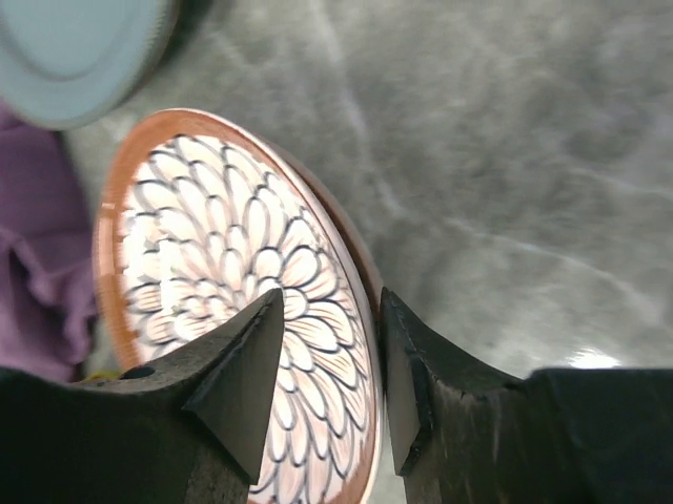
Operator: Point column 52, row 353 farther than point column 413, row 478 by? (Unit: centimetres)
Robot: about 27.2 centimeters
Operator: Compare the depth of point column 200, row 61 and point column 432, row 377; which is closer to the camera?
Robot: point column 432, row 377
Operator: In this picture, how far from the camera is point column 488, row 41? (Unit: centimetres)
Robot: about 15.4 centimeters
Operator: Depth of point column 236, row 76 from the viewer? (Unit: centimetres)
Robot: about 21.7 centimeters
